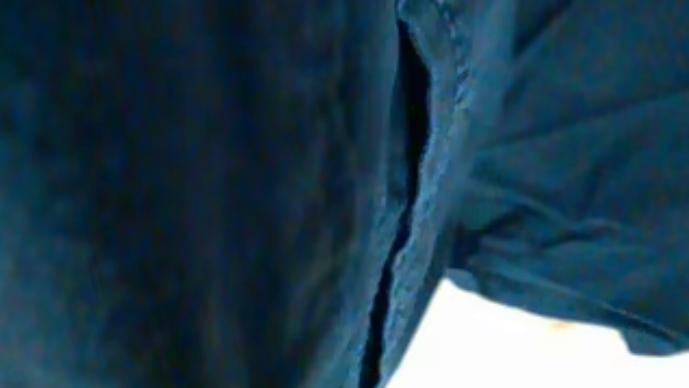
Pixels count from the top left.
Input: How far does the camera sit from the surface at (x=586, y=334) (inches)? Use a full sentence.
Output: Seen from the camera, the surface at (x=586, y=334) lies at a depth of 13.6 in.
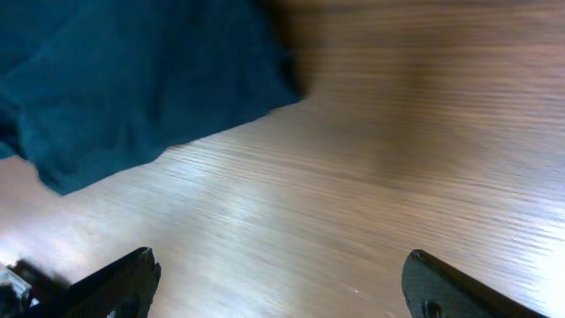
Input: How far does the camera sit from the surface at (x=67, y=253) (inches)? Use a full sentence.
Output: Seen from the camera, the surface at (x=67, y=253) lies at a depth of 14.0 in.
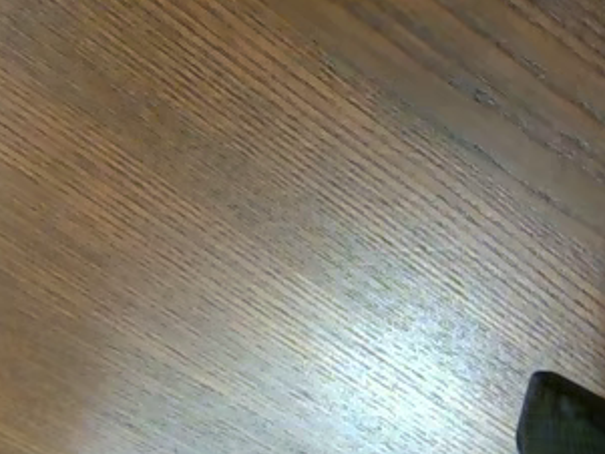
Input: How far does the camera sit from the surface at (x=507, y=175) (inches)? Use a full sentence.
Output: Seen from the camera, the surface at (x=507, y=175) lies at a depth of 6.3 in.
